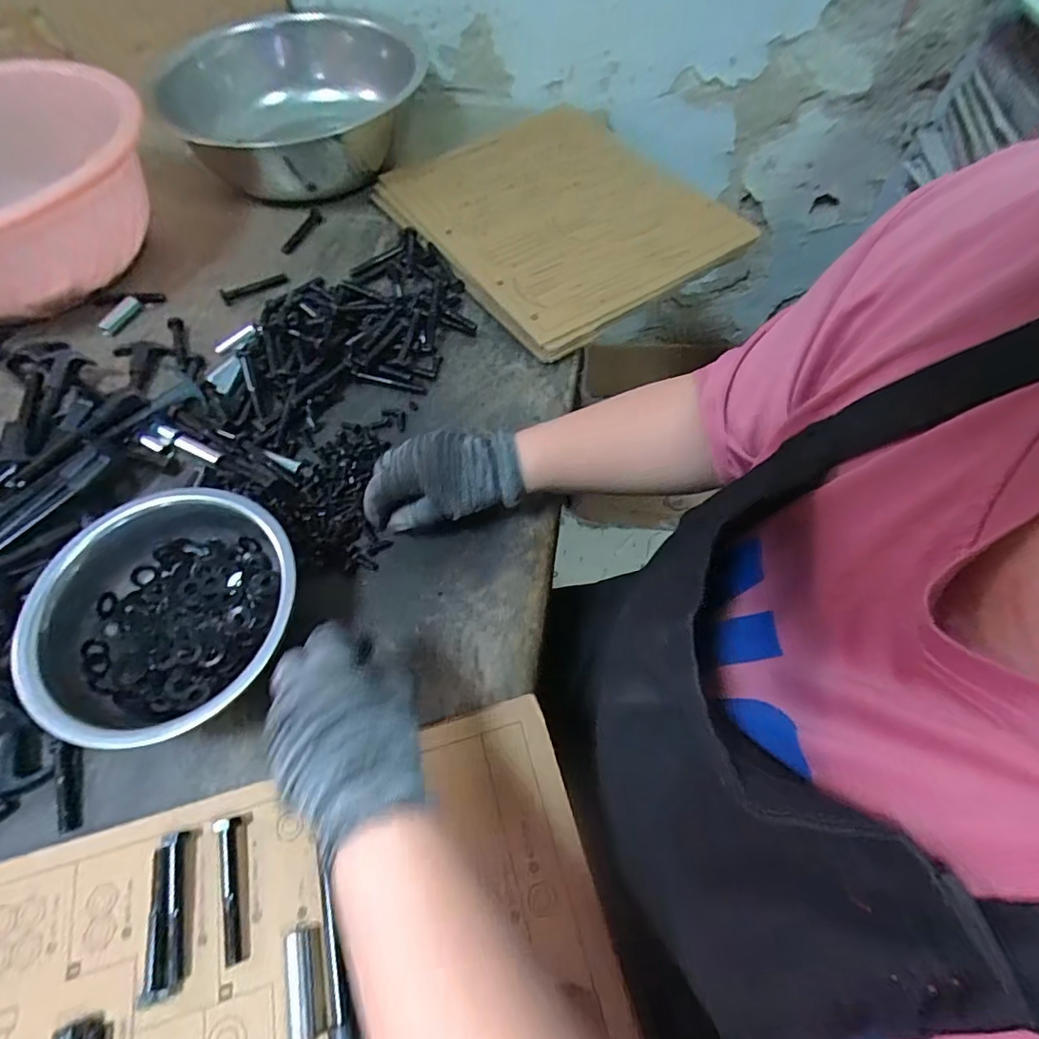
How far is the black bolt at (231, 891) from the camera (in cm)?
31.6
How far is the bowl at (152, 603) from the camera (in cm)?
37.6
